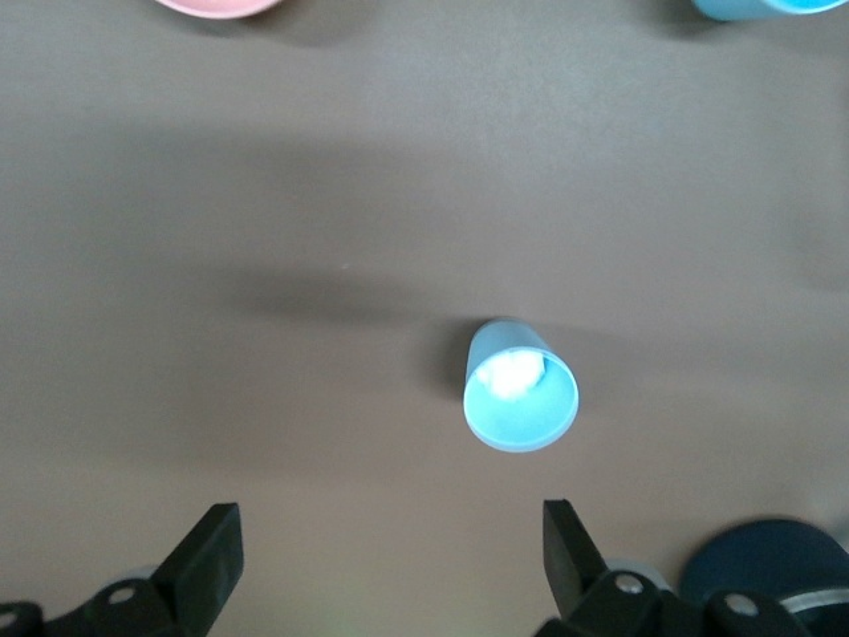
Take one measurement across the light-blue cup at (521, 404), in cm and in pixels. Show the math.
Physical span ≈ 9.8 cm
Endpoints: (521, 321), (521, 451)
Span in the image = 451 − 321 = 130 px
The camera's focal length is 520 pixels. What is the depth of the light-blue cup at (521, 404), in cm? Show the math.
Distance from the camera = focal length × physical span ÷ span in the image = 520 × 9.8 ÷ 130 = 39.2 cm
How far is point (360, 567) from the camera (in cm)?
51.0
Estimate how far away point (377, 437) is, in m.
0.454
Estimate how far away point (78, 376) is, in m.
0.435
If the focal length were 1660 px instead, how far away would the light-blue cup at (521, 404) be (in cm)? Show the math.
Distance from the camera = focal length × physical span ÷ span in the image = 1660 × 9.8 ÷ 130 = 125.1 cm
